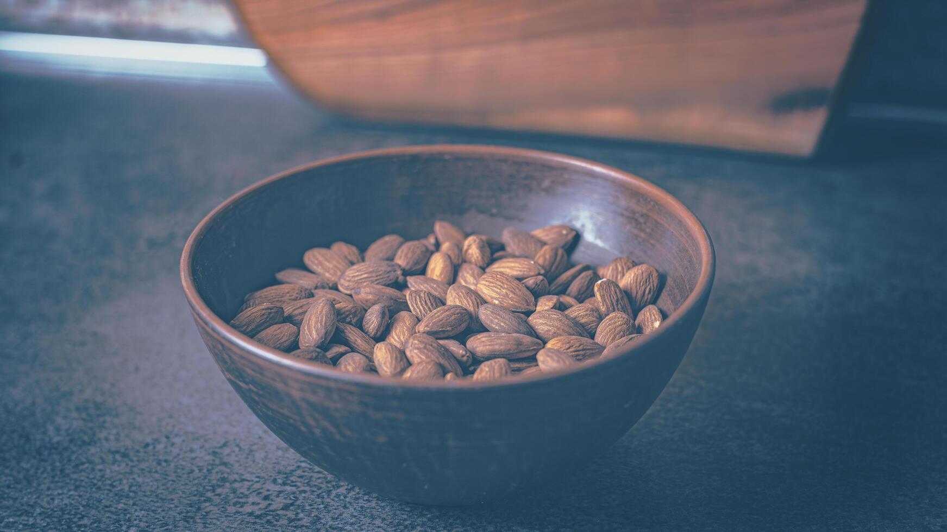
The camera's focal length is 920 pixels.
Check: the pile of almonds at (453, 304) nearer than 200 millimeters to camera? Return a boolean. false
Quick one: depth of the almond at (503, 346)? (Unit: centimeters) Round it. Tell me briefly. Along the camera's viewing axis, the almond at (503, 346) is 29 centimeters out.
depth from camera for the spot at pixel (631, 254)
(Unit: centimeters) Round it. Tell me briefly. From the viewpoint of this photo, the spot at pixel (631, 254) is 33 centimeters away.
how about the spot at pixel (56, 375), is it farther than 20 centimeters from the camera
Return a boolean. true
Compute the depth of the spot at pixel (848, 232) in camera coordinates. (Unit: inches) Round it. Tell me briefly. Relative to the camera, the spot at pixel (848, 232) sits at a depth of 19 inches.
